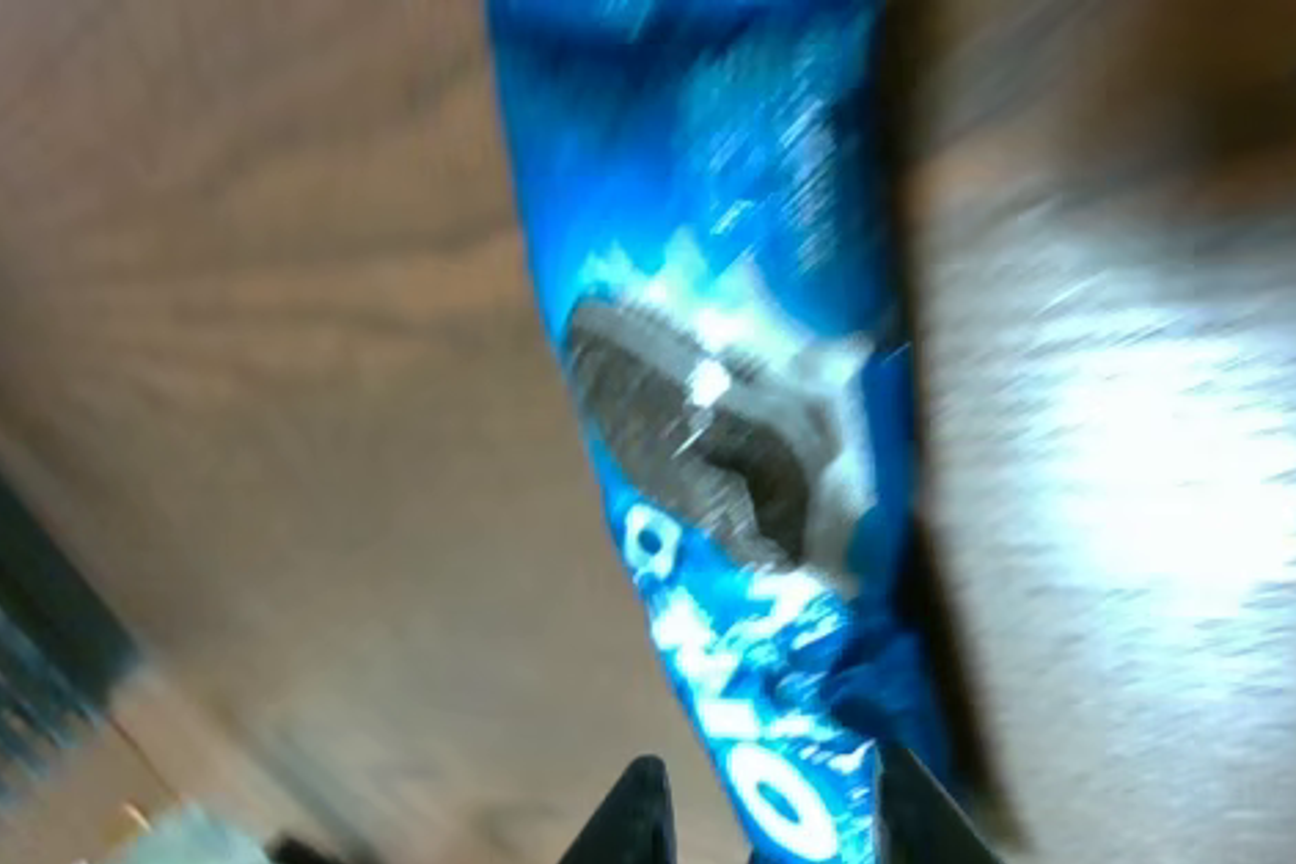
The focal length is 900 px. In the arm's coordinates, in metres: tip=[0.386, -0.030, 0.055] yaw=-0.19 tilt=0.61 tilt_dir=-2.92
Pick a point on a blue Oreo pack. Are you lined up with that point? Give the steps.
Blue Oreo pack: at (689, 114)
Going straight down, the gripper lands at: (976, 495)
Offset right in the image: about -0.034 m
Offset up in the image: about 0.058 m
Image right, in the arm's axes = (cos(yaw), sin(yaw)) = (cos(-0.19), sin(-0.19)) = (0.982, -0.189)
Image up, in the arm's axes = (-sin(yaw), cos(yaw)) = (0.189, 0.982)
Move = offset right * image right + offset up * image up = -0.034 * (0.982, -0.189) + 0.058 * (0.189, 0.982) = (-0.022, 0.063) m
Target = tip + move = (0.386, -0.030) + (-0.022, 0.063) = (0.364, 0.033) m
Length of the move = sqrt((-0.022)^2 + 0.063^2) = 0.067 m
Lined up (within 0.02 m)? 0.067 >= 0.02, so no
